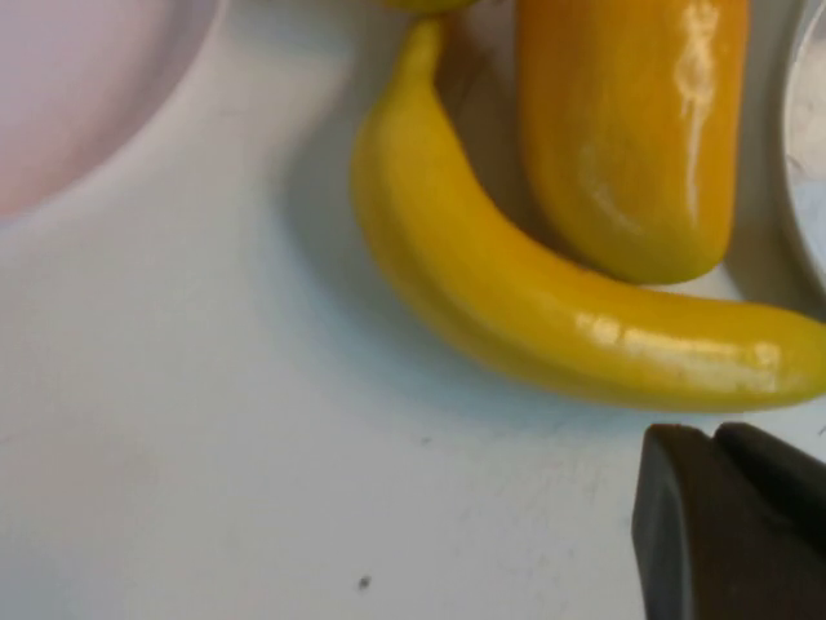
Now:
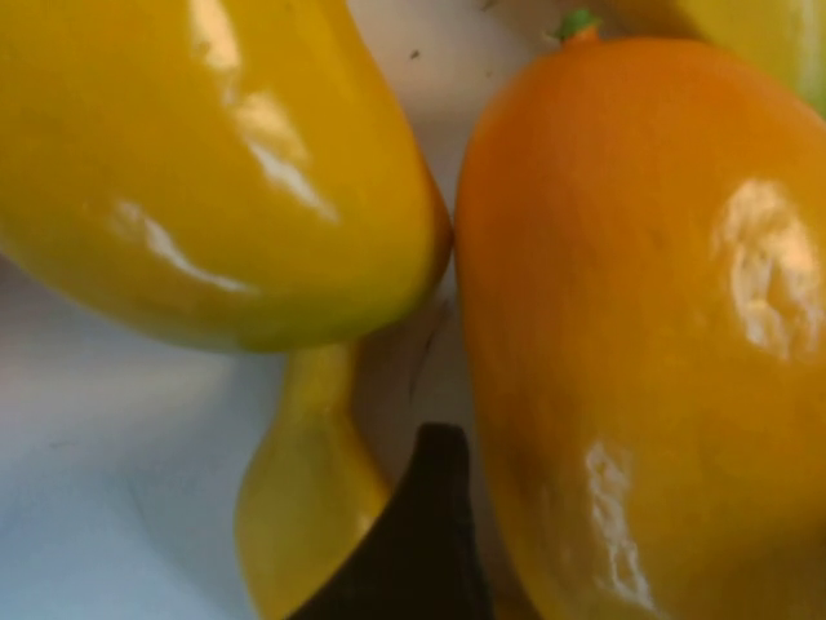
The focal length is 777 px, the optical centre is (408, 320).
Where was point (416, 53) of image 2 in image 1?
out of view
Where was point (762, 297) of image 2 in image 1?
out of view
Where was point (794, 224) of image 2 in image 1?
out of view
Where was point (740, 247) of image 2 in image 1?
out of view
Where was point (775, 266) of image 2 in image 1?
out of view
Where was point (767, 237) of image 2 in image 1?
out of view
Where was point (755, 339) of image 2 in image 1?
out of view
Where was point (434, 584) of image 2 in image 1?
on the gripper
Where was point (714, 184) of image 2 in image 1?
out of view
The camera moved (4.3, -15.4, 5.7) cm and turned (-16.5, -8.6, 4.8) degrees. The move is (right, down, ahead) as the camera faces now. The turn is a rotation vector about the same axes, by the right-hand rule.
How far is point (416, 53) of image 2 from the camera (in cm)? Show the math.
Same point in image 1: out of view, so can't triangulate
Depth by eye ~ 13.8 cm
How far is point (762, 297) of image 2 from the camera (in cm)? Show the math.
Same point in image 1: out of view, so can't triangulate
Depth by eye ~ 9.6 cm
